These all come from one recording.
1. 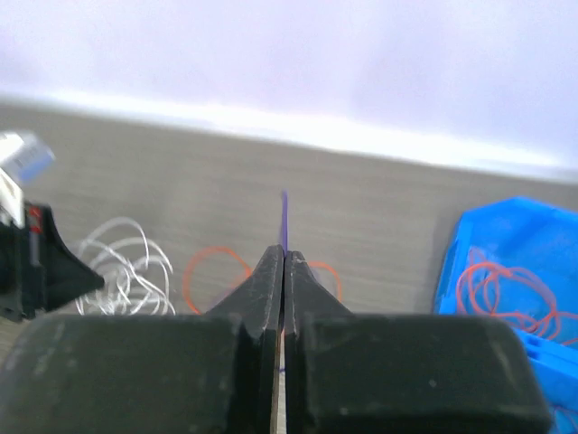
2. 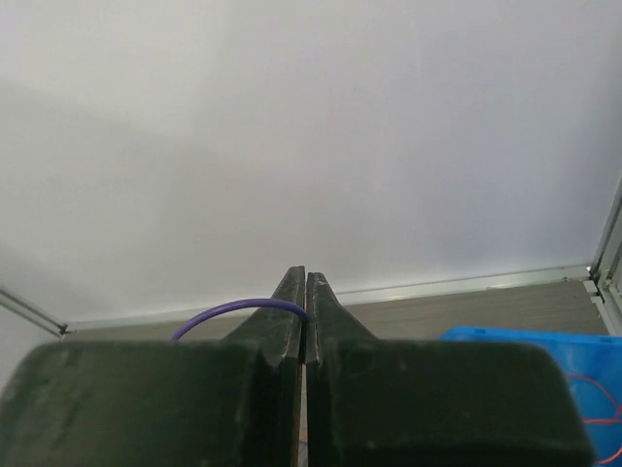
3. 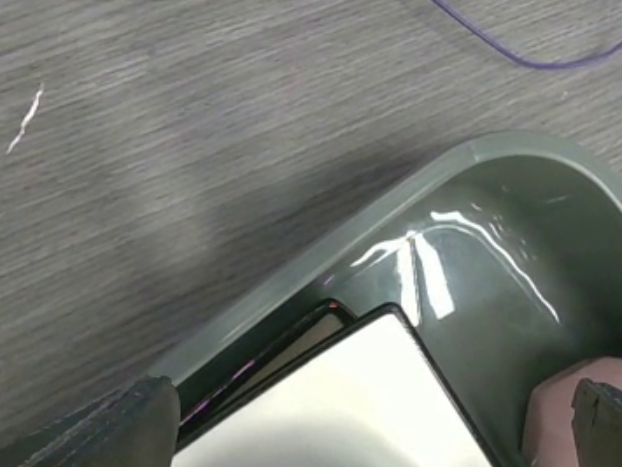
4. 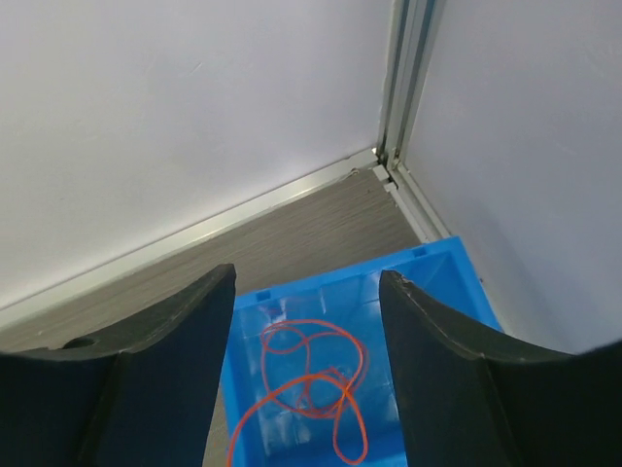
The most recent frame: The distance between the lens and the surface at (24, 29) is 23.0 cm.
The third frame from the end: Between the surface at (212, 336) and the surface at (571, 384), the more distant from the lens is the surface at (212, 336).
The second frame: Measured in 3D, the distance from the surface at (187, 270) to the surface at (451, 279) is 49.7 cm.
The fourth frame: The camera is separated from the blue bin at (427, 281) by 38.6 cm.
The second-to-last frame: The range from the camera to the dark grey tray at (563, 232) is 26.9 cm.
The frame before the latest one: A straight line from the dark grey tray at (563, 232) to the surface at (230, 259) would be 13.2 cm long.
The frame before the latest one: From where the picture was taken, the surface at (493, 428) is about 29.1 cm away.
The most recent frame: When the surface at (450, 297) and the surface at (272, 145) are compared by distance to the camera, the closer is the surface at (450, 297).
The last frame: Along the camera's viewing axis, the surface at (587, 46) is 21.8 cm out.
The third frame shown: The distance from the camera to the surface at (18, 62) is 24.6 cm.
